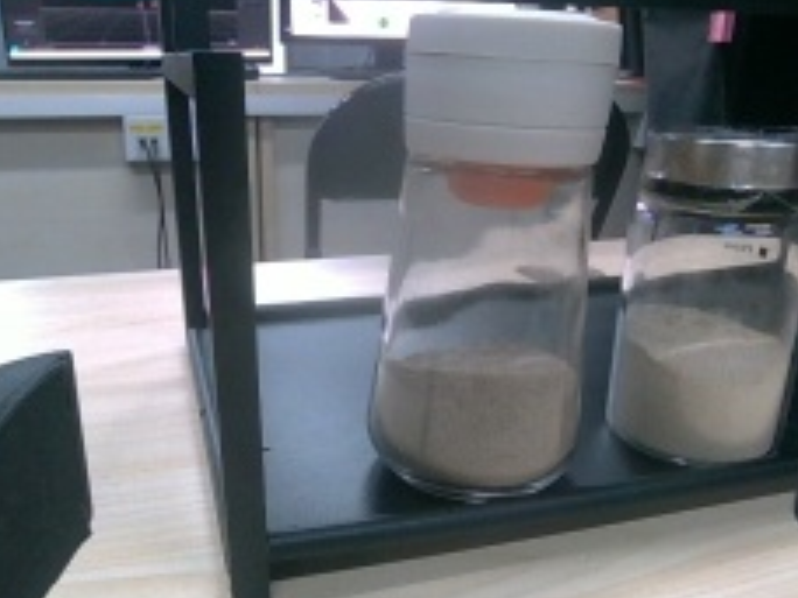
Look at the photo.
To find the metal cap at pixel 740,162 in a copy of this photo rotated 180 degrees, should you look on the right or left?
left
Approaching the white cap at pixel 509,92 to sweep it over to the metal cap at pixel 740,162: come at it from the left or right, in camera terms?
left
